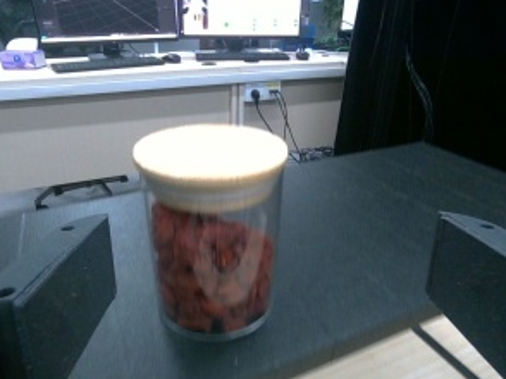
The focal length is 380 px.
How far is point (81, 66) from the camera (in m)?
1.593
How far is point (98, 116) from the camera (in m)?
1.516
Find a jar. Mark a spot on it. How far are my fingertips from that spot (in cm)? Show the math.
Where the fingertips would meet: pixel (272, 226), depth ≈ 11.4 cm
Jar: pixel (209, 166), depth ≈ 16.5 cm
Forward = object depth - fingertip depth = 16.5 - 11.4 = 5.1 cm
Right of the fingertips ≈ -2.4 cm
Down from the fingertips ≈ -2.3 cm
Distance = √(forward² + right² + down²) = √(5.1² + (-2.4)² + (-2.3)²) = 6.1 cm
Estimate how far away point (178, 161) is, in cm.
17.1
